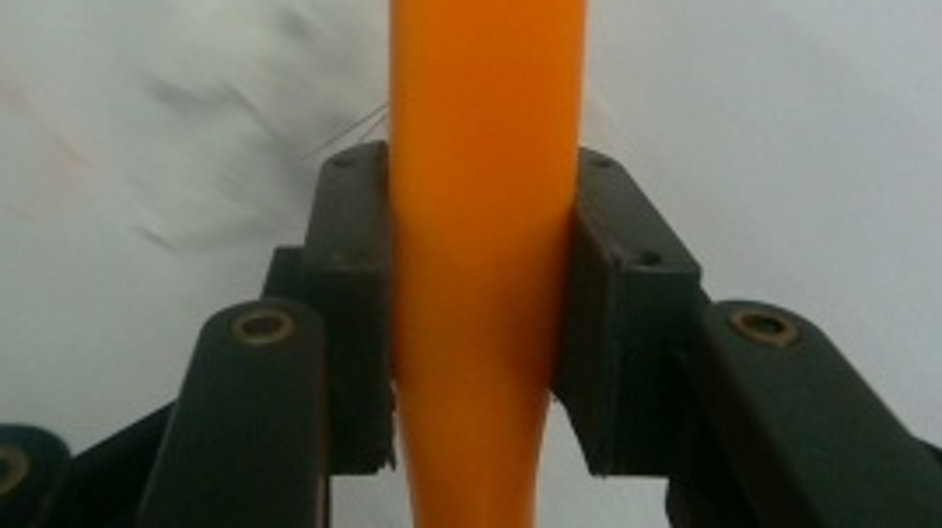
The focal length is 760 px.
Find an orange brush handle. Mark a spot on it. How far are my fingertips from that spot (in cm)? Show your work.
Where the fingertips would meet: at (458, 208), depth ≈ 11.2 cm
Orange brush handle: at (485, 96), depth ≈ 8.3 cm
Ahead = object depth − fingertip depth = 8.3 − 11.2 = -2.9 cm
Right of the fingertips ≈ 0.1 cm
Down from the fingertips ≈ -1.4 cm
Straight-line distance = √(ahead² + right² + down²) = √((-2.9)² + 0.1² + (-1.4)²) = 3.2 cm
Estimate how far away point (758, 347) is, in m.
0.068
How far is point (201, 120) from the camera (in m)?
0.225
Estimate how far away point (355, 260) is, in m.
0.077
